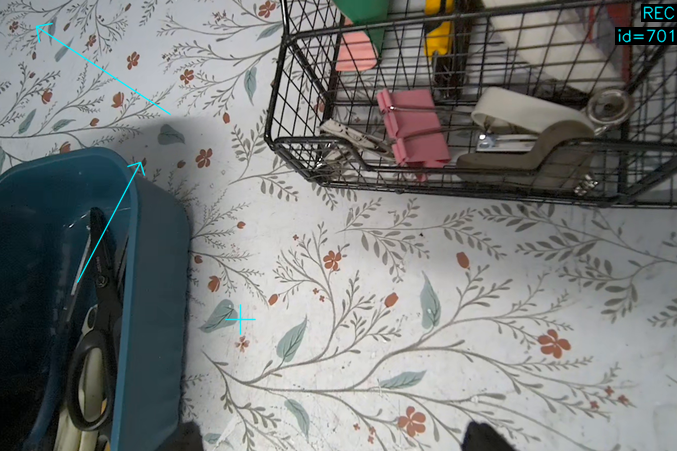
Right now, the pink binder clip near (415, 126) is 6.7 inches from the gripper tips.
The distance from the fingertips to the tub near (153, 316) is 6.7 inches.
